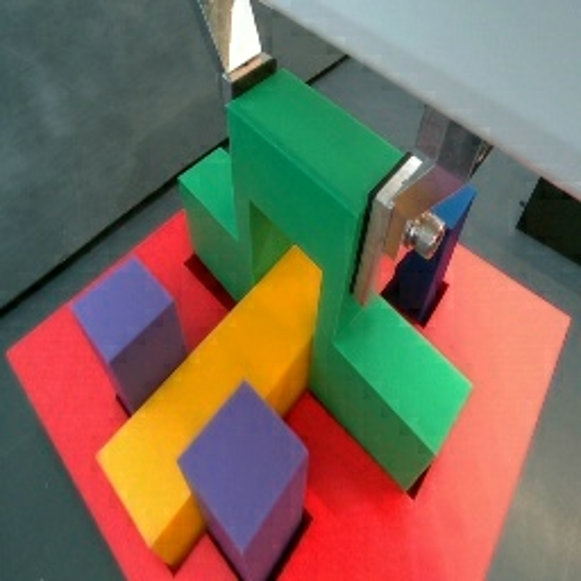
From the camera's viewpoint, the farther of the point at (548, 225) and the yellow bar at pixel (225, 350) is the point at (548, 225).
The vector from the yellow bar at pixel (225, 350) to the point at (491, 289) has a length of 6 inches.
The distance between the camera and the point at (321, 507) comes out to 6 inches.
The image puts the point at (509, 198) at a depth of 14 inches.
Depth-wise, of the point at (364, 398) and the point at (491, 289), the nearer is the point at (364, 398).
